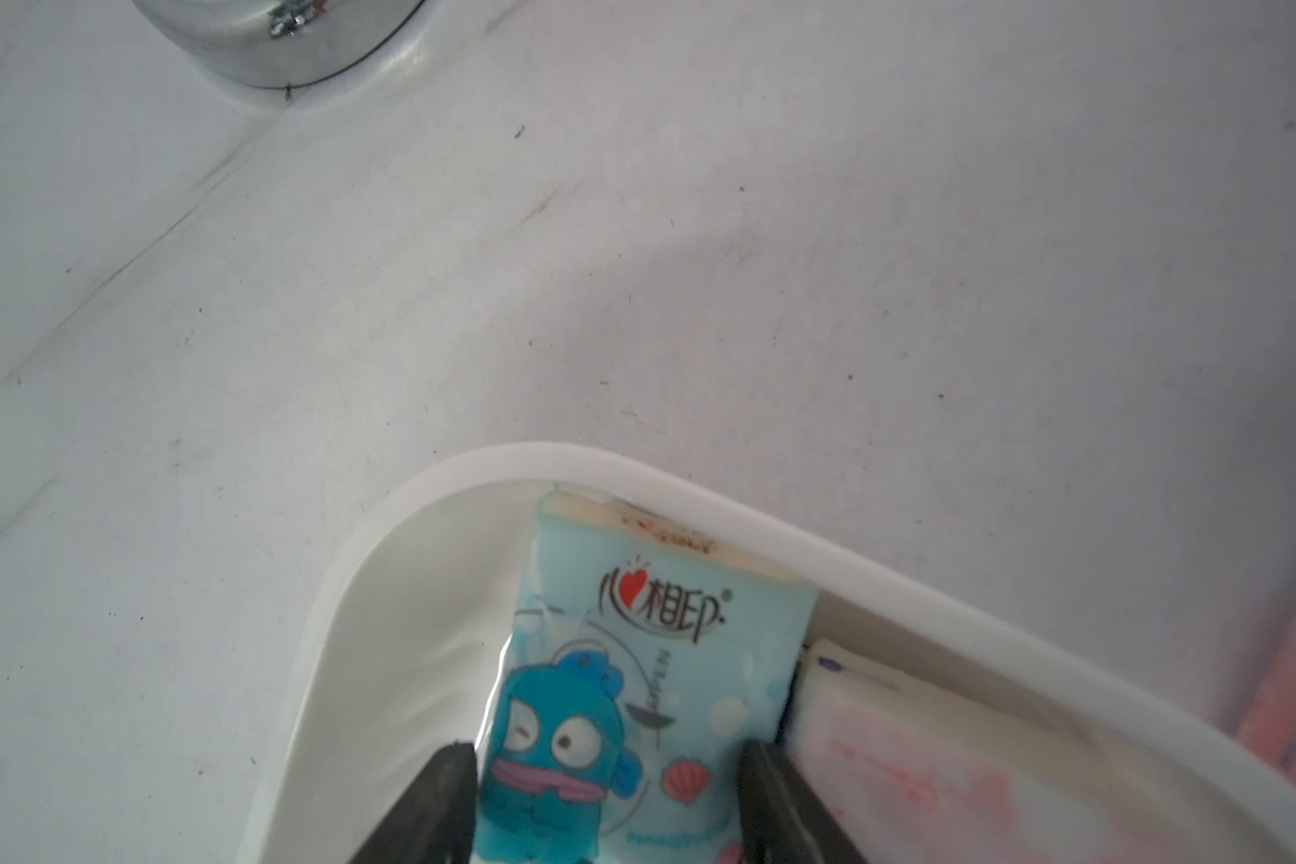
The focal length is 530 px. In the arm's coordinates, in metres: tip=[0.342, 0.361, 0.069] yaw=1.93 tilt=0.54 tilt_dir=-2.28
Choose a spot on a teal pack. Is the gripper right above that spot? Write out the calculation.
Teal pack: at (659, 655)
Spot straight below the gripper: (615, 774)
Gap right in the picture ≈ 0.008 m
Gap up in the picture ≈ 0.022 m
Picture right, in the arm's axes = (cos(yaw), sin(yaw)) = (cos(1.93), sin(1.93)) = (-0.352, 0.936)
Picture up, in the arm's axes = (-sin(yaw), cos(yaw)) = (-0.936, -0.352)
Move = gap right · picture right + gap up · picture up = 0.008 · (-0.352, 0.936) + 0.022 · (-0.936, -0.352) = (-0.023, 0.000) m
Target = tip + move = (0.342, 0.361) + (-0.023, 0.000) = (0.319, 0.361) m
Length of the move = √((-0.023)² + 0.000²) = 0.023 m
Lined up (within 0.02 m)? 0.023 ≥ 0.02, so no
